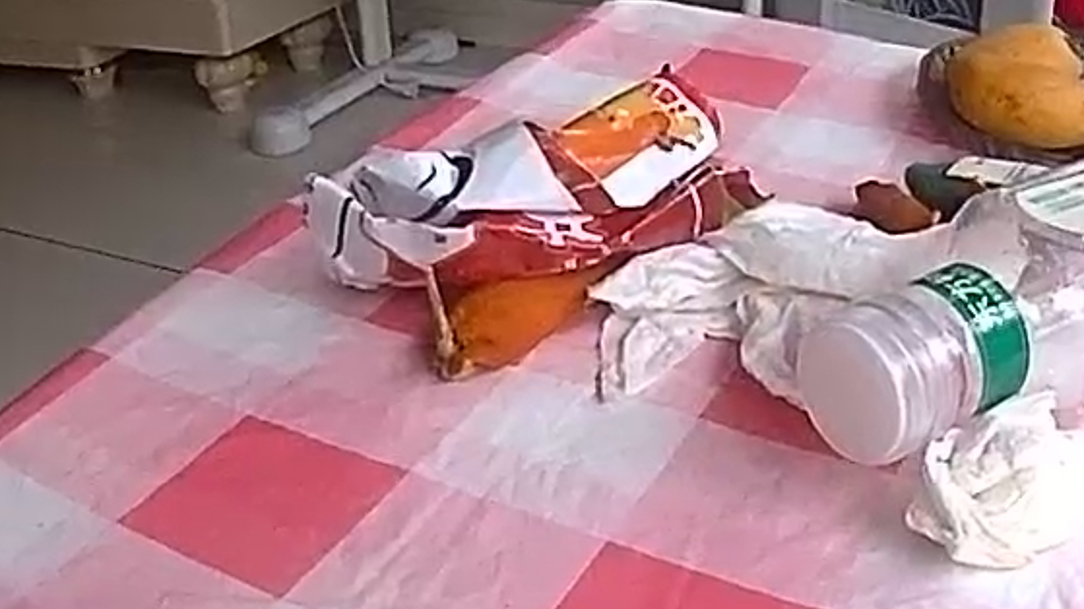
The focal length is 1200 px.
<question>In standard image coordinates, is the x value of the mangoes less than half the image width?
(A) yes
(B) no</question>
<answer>(B) no</answer>
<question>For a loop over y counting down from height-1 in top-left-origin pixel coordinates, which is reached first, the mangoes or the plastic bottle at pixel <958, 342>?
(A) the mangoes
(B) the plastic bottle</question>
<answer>(B) the plastic bottle</answer>
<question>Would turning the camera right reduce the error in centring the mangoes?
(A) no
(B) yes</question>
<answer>(B) yes</answer>
